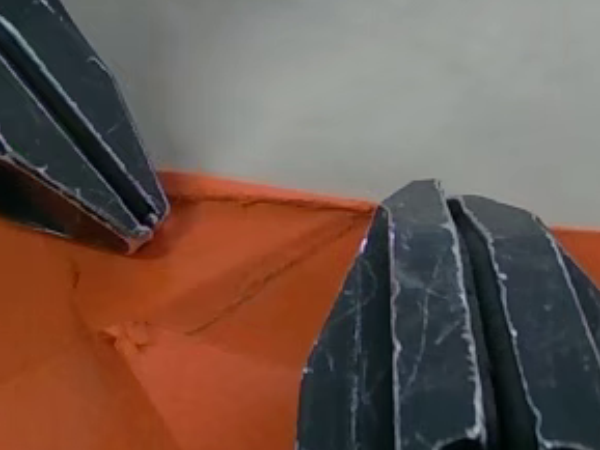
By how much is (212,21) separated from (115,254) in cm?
4.5

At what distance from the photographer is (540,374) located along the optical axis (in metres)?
0.06

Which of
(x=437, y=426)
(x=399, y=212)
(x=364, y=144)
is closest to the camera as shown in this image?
(x=437, y=426)

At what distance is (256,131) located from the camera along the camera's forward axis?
4.80 inches

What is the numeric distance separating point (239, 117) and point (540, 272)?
0.06 metres

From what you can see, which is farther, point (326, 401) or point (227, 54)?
point (227, 54)

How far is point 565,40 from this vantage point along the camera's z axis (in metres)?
0.13

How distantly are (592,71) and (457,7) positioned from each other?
2.6 cm

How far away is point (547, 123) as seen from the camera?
0.12m

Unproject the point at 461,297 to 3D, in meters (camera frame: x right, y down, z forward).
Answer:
(0.014, 0.006, 0.070)

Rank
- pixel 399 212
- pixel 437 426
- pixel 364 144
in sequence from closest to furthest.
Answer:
pixel 437 426 → pixel 399 212 → pixel 364 144

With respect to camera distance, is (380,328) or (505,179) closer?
(380,328)

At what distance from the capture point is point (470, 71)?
12.7 cm

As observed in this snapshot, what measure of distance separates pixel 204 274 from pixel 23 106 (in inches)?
1.20

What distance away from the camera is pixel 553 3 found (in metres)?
0.13

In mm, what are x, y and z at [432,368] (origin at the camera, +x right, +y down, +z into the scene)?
(10, 11, 64)

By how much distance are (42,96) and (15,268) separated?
2.6cm

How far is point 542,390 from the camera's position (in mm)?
61

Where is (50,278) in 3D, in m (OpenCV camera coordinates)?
(-0.032, 0.007, 0.112)

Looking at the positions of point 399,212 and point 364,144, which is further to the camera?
point 364,144

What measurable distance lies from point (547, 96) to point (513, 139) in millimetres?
11

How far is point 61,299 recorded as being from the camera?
110 mm

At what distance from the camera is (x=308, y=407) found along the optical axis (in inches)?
2.67
